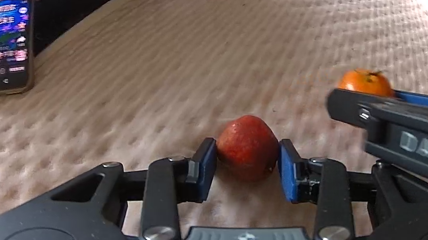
1. Give me the width of the small red apple at pixel <246, 147>, please. (Unit: inches) Use a full sentence.
The real-world width of the small red apple at pixel <246, 147> is close to 1.2 in.
2. From the camera, how far is the quilted pink cloth at pixel <229, 34>, in inches? Use a full sentence.
The image puts the quilted pink cloth at pixel <229, 34> at a depth of 10.6 in.
